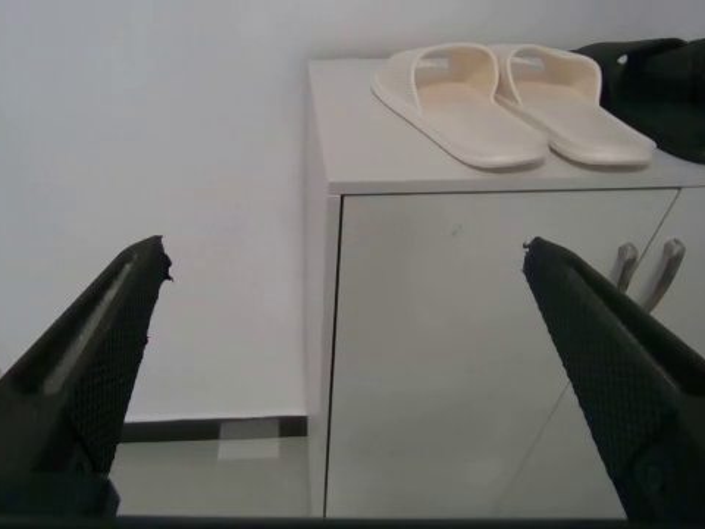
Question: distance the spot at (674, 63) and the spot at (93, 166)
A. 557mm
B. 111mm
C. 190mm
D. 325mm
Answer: A

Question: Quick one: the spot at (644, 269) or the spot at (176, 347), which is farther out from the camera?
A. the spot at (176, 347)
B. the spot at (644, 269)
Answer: A

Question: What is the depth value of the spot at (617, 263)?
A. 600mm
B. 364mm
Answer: B

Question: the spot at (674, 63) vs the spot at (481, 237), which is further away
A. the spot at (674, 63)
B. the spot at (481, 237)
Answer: A

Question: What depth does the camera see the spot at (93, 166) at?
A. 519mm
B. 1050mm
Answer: A

